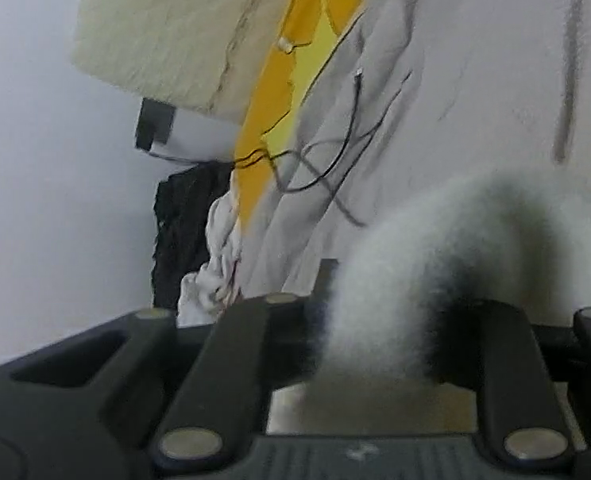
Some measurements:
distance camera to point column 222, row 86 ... 50.9 inches
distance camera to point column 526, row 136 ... 16.6 inches
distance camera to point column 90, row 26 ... 47.8 inches
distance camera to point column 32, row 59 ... 51.5 inches
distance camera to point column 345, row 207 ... 30.7 inches
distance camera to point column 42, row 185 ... 63.6 inches
